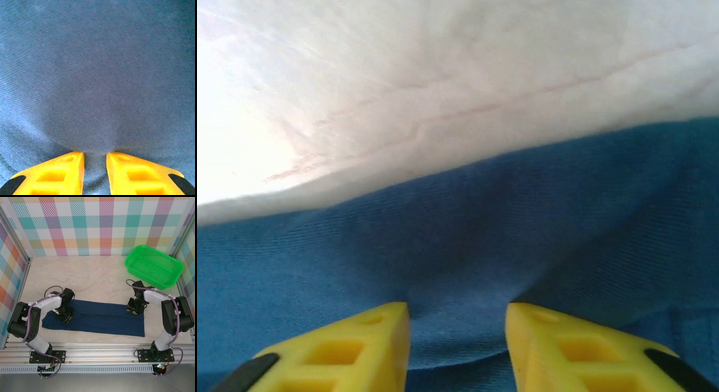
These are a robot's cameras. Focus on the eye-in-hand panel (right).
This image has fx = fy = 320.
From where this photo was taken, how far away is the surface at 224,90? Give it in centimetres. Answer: approx. 8cm
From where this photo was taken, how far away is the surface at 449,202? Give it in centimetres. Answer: approx. 7cm
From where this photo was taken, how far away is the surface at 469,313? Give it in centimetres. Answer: approx. 9cm
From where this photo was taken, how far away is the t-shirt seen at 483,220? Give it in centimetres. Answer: approx. 7cm
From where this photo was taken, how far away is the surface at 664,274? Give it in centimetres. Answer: approx. 7cm
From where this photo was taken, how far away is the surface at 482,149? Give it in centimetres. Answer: approx. 7cm
